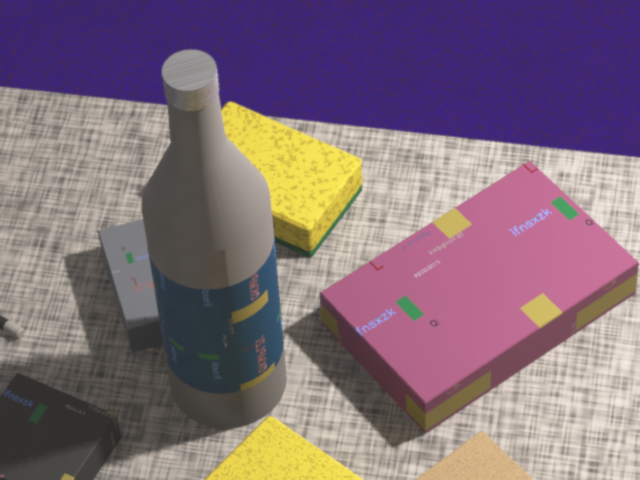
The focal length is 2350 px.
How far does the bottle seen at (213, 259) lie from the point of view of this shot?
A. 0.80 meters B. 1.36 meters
B. 1.36 meters
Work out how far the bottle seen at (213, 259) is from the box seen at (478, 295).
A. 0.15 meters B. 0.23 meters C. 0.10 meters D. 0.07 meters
B. 0.23 meters
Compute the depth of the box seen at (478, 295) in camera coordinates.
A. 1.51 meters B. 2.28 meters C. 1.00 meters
A. 1.51 meters
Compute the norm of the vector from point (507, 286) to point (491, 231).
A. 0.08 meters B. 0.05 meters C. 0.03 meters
B. 0.05 meters
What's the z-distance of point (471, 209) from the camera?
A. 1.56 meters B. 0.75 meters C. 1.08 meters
A. 1.56 meters
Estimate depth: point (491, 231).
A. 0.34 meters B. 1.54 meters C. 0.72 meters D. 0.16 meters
B. 1.54 meters
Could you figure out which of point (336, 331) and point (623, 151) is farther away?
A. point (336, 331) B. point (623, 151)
B. point (623, 151)
